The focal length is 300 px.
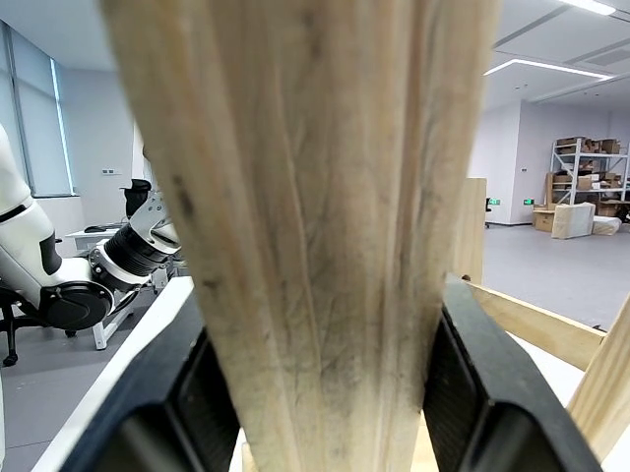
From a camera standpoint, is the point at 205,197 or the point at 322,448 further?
the point at 322,448

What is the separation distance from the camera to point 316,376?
0.211ft

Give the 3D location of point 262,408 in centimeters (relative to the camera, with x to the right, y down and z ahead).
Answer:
(-1.4, 3.5, 6.6)

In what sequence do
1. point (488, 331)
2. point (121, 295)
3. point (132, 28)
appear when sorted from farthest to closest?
point (121, 295), point (488, 331), point (132, 28)

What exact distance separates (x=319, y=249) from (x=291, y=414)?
1.59 inches

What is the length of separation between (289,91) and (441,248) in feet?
0.12

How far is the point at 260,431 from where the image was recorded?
6.9cm

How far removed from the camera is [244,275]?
55mm

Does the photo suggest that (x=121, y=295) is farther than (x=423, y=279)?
Yes

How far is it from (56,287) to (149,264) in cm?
10.1

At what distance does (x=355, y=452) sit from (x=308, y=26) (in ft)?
0.30

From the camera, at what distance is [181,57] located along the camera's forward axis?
4.2 cm

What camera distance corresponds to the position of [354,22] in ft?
0.14

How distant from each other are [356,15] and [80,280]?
0.43m

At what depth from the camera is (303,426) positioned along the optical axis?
0.07m

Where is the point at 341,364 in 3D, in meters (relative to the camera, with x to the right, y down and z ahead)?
(0.003, 0.024, 0.063)

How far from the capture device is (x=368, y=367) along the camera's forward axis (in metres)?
0.06

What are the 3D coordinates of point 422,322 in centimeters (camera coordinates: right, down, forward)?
(2.0, 1.5, 6.1)

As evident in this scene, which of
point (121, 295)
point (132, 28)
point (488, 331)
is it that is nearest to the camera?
point (132, 28)

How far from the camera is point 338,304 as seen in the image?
0.192 ft

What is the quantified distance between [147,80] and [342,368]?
0.06 meters

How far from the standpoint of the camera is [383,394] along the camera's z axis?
0.224ft

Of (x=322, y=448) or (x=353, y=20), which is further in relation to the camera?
(x=322, y=448)
